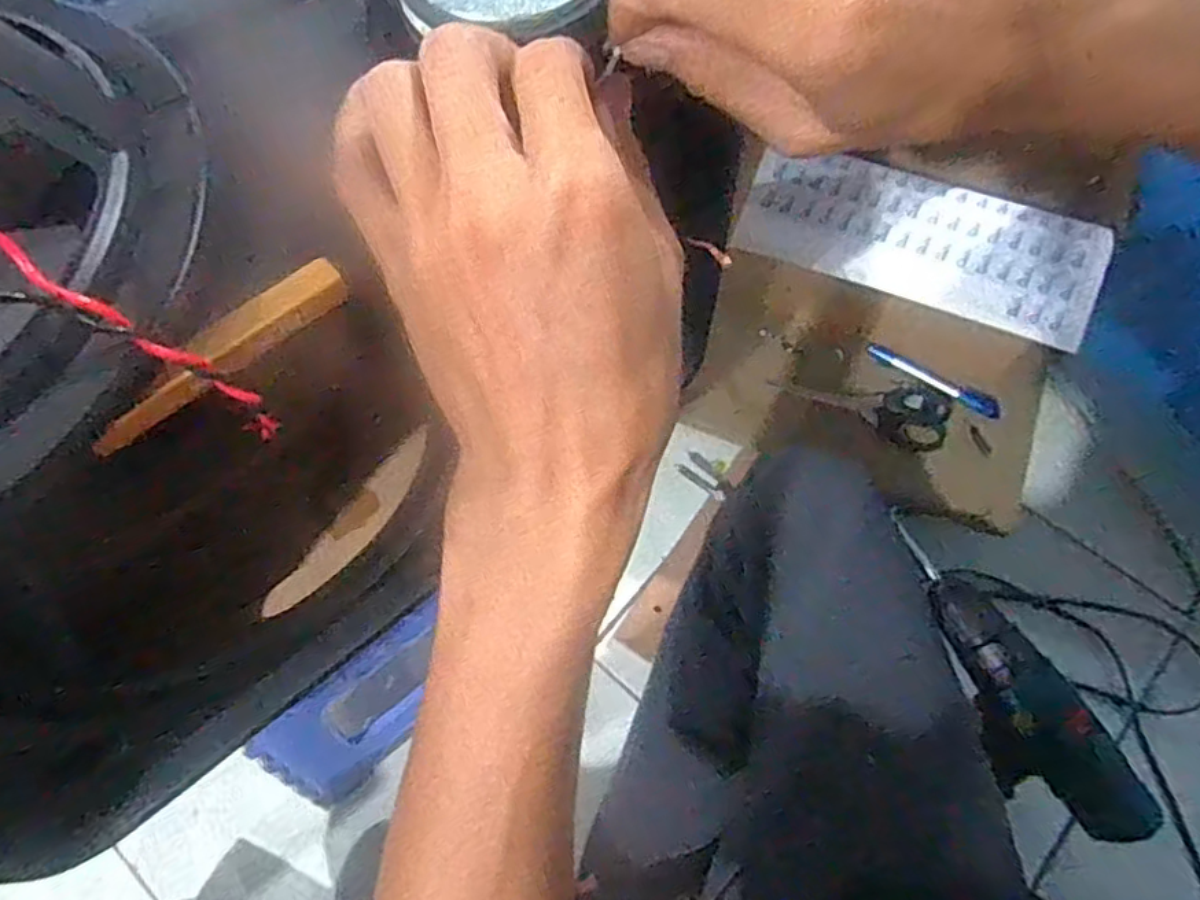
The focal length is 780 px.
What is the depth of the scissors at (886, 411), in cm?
73.0
